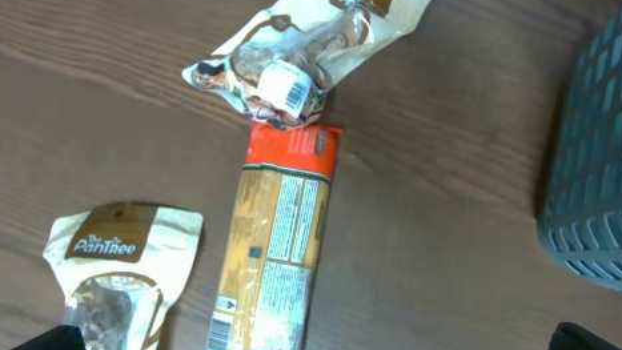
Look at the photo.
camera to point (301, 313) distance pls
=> roughly 37 cm
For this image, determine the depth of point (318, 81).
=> roughly 41 cm
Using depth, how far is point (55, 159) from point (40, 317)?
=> roughly 16 cm
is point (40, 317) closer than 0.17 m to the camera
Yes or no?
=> no
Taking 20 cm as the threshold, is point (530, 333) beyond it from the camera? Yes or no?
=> yes
